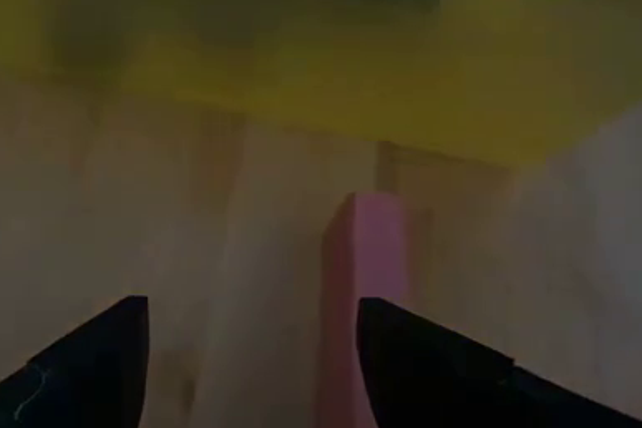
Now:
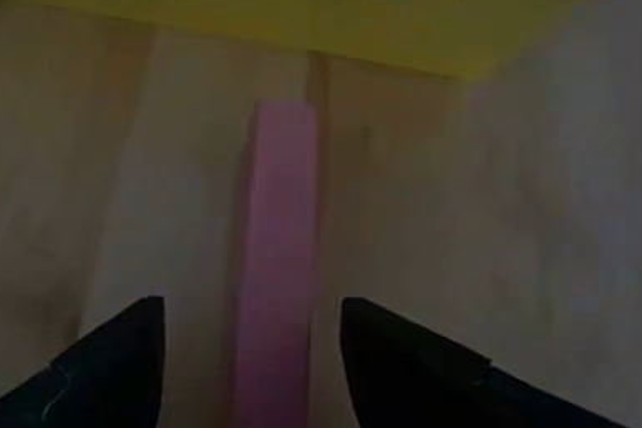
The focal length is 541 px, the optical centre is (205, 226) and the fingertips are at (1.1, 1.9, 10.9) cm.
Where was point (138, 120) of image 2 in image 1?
[234, 203]
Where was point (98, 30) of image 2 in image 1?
[196, 120]
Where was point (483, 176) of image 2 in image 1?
[535, 257]
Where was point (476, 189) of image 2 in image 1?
[530, 269]
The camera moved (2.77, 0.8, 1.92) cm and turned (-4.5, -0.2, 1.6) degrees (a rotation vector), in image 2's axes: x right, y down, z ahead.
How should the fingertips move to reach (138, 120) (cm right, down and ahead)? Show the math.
Same point in image 1: (234, 203)
Lens distortion: small
Without the rotation = (234, 203) rotated by (4.5, 0.2, -1.6) degrees = (235, 159)
Disparity in x = 235 − 138 = 97 px
Pixels from centre = 235 − 205 = 30 px
Depth = (focal length × move right − pixels from centre × move ahead) ÷ disparity = (541 × 2.77 − 30 × 1.92) ÷ 97 = (1498.57 − 57.6) ÷ 97 = 1440.97 ÷ 97 = 14.9 cm
Right of the camera = (x − centre x) × depth ÷ focal length = (138 − 205) × 14.9 ÷ 541 = -1.8 cm
Down from the camera = (y − centre y) × depth ÷ focal length = (120 − 226) × 14.9 ÷ 541 = -2.9 cm
Offset = (right, down, depth) − fingertips = (-1.8, -2.9, 14.9) − (1.1, 1.9, 10.9) = (-2.9, -4.8, 4.0) cm
Between the fingers? no
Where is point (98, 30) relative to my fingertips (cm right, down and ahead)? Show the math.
Same point in image 1: (196, 120)
Lens distortion: small
Without the rotation = (196, 120) rotated by (4.5, 0.2, -1.6) degrees = (194, 75)
Disparity in x = 194 − 98 = 96 px
Pixels from centre = 194 − 205 = -11 px
Depth = (focal length × move right − pixels from centre × move ahead) ÷ disparity = (541 × 2.77 − (-11) × 1.92) ÷ 96 = (1498.57 − (-21.12)) ÷ 96 = 1519.69 ÷ 96 = 15.8 cm
Right of the camera = (x − centre x) × depth ÷ focal length = (98 − 205) × 15.8 ÷ 541 = -3.1 cm
Down from the camera = (y − centre y) × depth ÷ focal length = (30 − 226) × 15.8 ÷ 541 = -5.7 cm
Offset = (right, down, depth) − fingertips = (-3.1, -5.7, 15.8) − (1.1, 1.9, 10.9) = (-4.2, -7.6, 4.9) cm
Between the fingers? no
